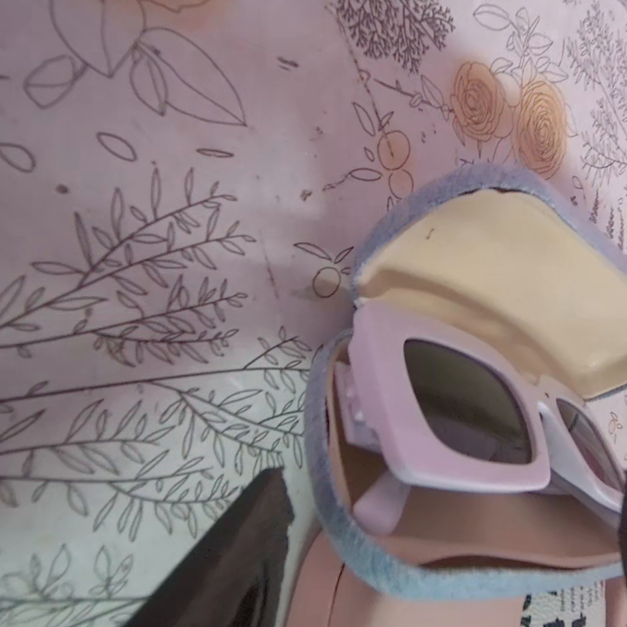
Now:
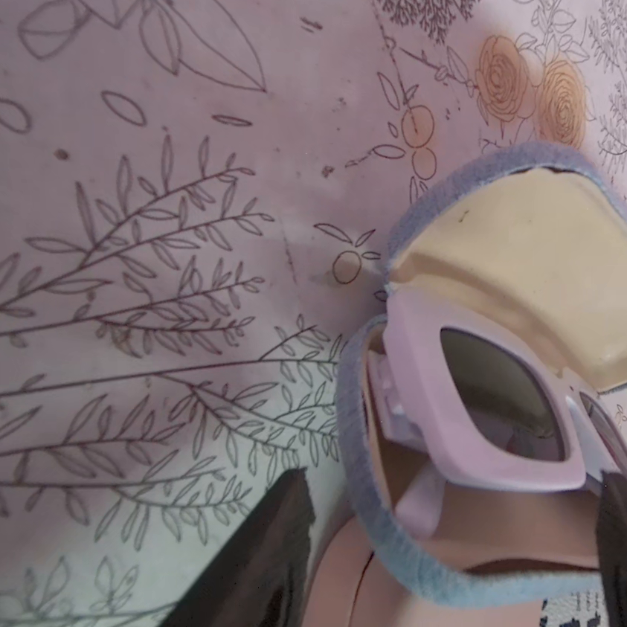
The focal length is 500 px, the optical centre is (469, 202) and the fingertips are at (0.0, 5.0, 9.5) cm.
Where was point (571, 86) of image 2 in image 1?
[550, 105]
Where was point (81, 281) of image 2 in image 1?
[80, 299]
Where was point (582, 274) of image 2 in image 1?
[554, 284]
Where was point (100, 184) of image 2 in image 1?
[95, 214]
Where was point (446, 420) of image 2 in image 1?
[401, 426]
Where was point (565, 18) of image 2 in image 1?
[542, 41]
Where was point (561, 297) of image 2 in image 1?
[538, 307]
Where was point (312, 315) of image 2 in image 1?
[293, 327]
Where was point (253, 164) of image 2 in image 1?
[235, 190]
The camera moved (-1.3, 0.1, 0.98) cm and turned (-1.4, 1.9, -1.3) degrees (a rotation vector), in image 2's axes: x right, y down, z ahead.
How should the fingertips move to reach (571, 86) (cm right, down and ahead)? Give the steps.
In image 1: (550, 105)
Lens distortion: small
Without the rotation = (550, 105) rotated by (1.4, -1.9, 1.3) degrees = (536, 94)
Parallax in x = 536 - 571 = -35 px
Pixels from centre = 536 - 469 = 67 px
Depth = (focal length * move right - pixels from centre * move ahead) / parallax = (500 * (-1.3) - 67 * 0.98) / (-35) = (-650 - 65.66) / (-35) = -715.66 / (-35) = 20.4 cm
Right of the camera ≈ 4.2 cm
Down from the camera ≈ -4.5 cm
From the fingertips = (right, down, depth) - fingertips = (4.2, -4.5, 20.4) - (0.0, 5.0, 9.5) = (4.2, -9.5, 10.9) cm
Would closing now pinch that exact spot? no
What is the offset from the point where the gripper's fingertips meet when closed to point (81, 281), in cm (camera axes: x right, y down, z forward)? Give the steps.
In image 1: (80, 299)
Lens distortion: small
Without the rotation = (80, 299) rotated by (1.4, -1.9, 1.3) degrees = (52, 280)
Parallax in x = 52 - 81 = -29 px
Pixels from centre = 52 - 469 = -417 px
Depth = (focal length * move right - pixels from centre * move ahead) / parallax = (500 * (-1.3) - (-417) * 0.98) / (-29) = (-650 - (-408.66)) / (-29) = -241.34 / (-29) = 8.3 cm
Right of the camera = (x - centre x) * depth / focal length = (81 - 469) * 8.3 / 500 = -6.4 cm
Down from the camera = (y - centre y) * depth / focal length = (281 - 202) * 8.3 / 500 = 1.3 cm
From the fingertips = (right, down, depth) - fingertips = (-6.4, 1.3, 8.3) - (0.0, 5.0, 9.5) = (-6.4, -3.7, -1.2) cm
Would closing now pinch that exact spot? no
